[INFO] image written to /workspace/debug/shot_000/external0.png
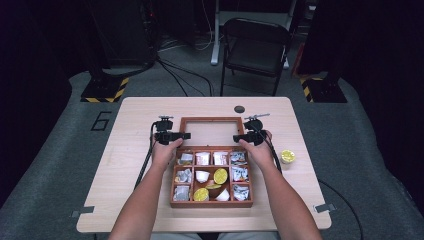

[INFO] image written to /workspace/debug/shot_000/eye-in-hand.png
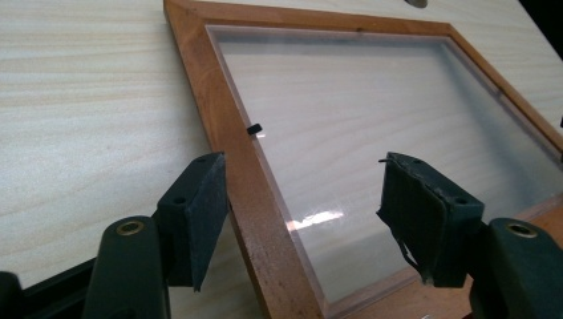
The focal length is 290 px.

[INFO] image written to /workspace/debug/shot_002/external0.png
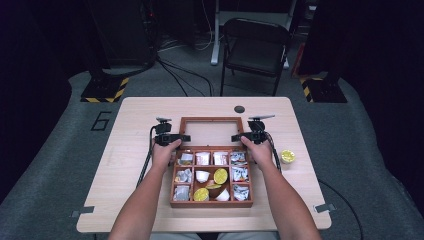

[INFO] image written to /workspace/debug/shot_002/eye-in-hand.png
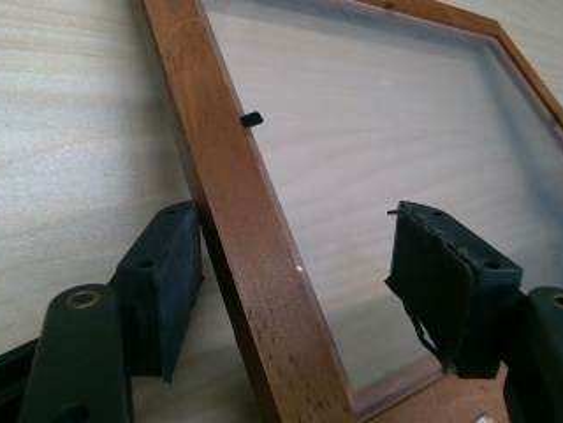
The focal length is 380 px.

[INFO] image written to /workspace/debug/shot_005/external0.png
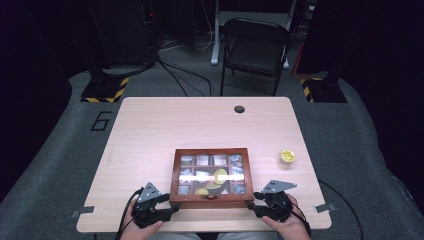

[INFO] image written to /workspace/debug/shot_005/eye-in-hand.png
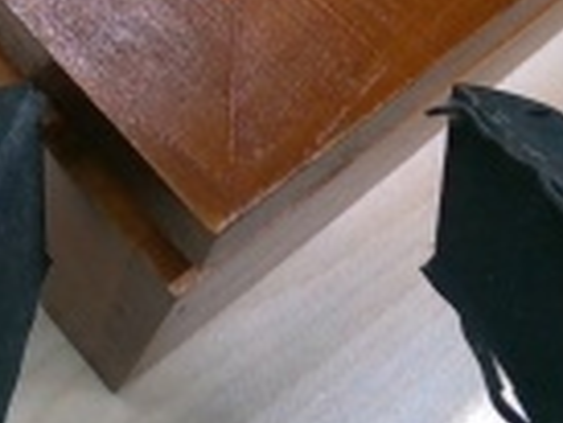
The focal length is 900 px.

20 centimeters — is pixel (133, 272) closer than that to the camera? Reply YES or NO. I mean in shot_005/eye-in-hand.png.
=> YES
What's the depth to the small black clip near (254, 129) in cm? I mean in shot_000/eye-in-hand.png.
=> It's roughly 12.6 centimeters from the lens.
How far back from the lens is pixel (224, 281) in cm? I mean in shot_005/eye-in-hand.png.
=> 11.0 centimeters or so.
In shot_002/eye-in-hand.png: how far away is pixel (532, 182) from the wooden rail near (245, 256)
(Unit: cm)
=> Roughly 24.8 centimeters in a straight line.
